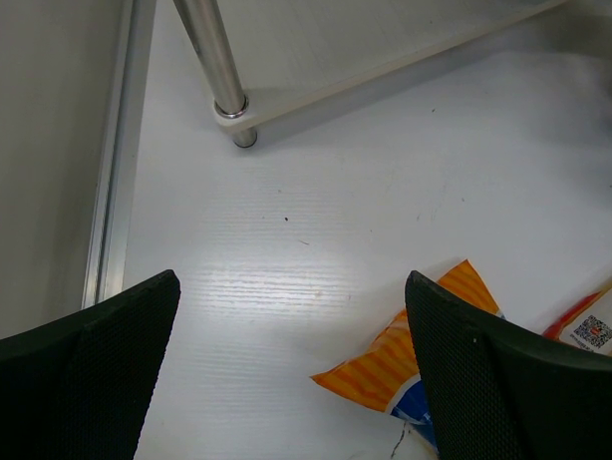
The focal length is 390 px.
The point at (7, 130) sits 39.1 cm from the camera.
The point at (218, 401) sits 34.6 cm from the camera.
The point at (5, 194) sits 38.1 cm from the camera.
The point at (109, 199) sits 40.0 cm from the camera.
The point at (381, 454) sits 33.6 cm from the camera.
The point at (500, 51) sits 42.7 cm from the camera.
